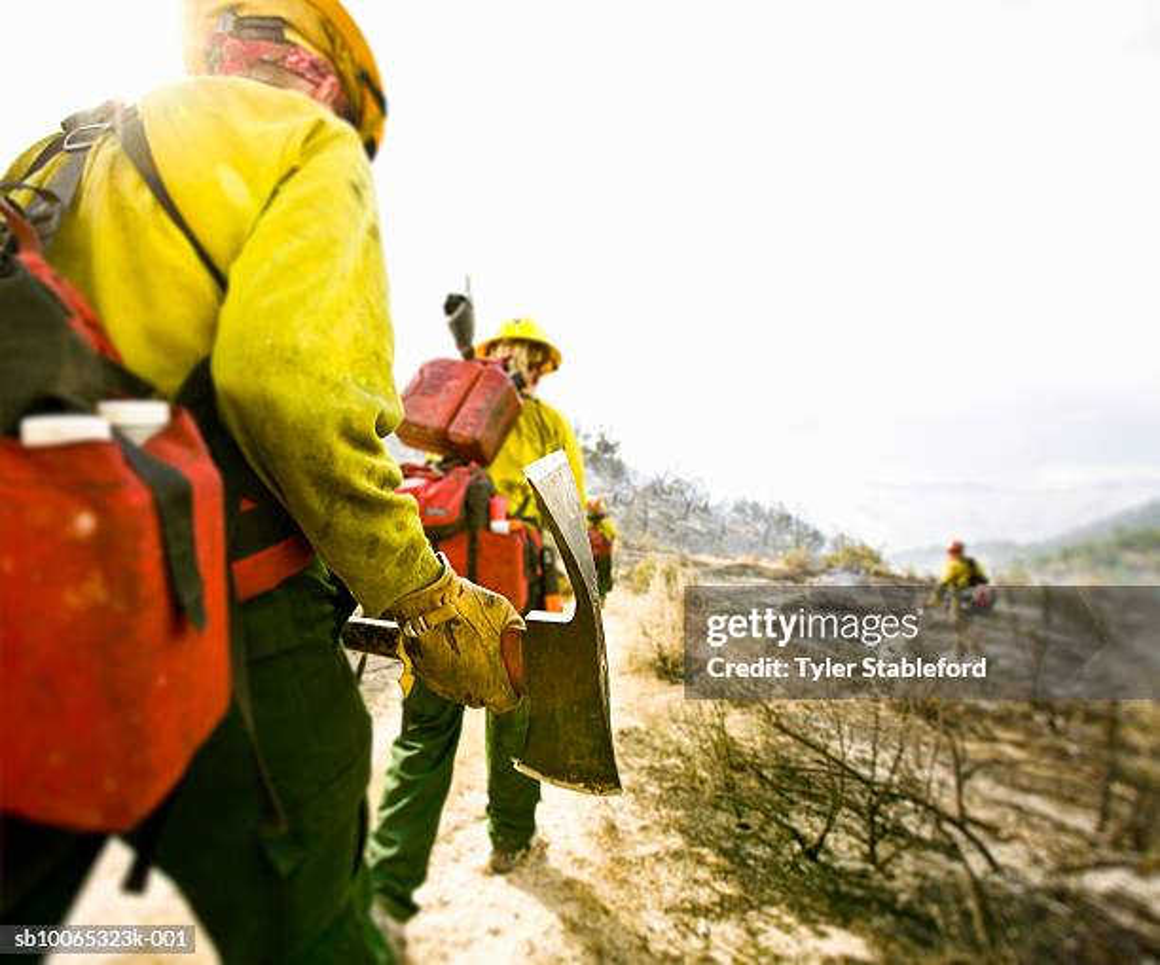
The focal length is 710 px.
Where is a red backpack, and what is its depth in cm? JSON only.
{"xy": [476, 531], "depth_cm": 146.4}
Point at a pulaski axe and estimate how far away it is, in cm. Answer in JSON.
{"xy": [552, 653], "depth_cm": 69.8}
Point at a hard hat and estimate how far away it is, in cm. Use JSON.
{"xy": [524, 336], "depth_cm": 212.9}
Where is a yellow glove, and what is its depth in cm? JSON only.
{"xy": [459, 641], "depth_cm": 70.6}
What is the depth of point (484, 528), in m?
1.48
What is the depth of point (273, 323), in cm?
56.5
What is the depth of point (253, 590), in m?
0.62
